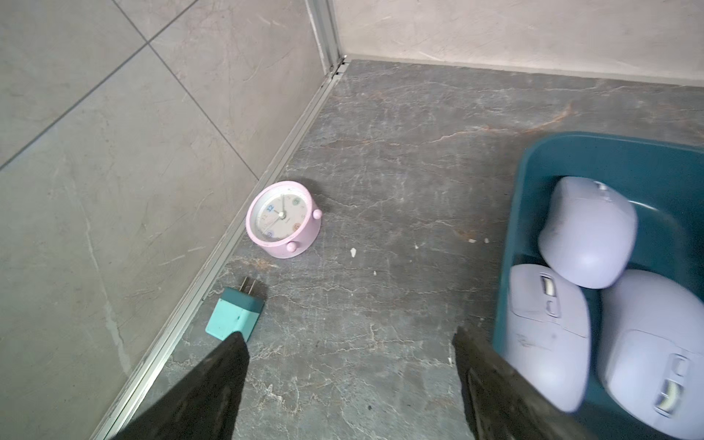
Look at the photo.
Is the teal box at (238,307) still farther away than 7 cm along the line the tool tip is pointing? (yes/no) Yes.
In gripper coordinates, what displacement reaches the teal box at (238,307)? Move the gripper 11.7 cm to the left, 11.2 cm down and 12.4 cm forward.
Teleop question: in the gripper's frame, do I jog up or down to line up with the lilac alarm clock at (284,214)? It's down in the gripper's frame.
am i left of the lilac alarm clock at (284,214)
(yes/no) No.
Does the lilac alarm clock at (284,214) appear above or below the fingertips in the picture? In the picture, the lilac alarm clock at (284,214) is above the fingertips.
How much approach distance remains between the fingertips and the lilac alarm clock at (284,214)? About 20.3 cm along the axis.
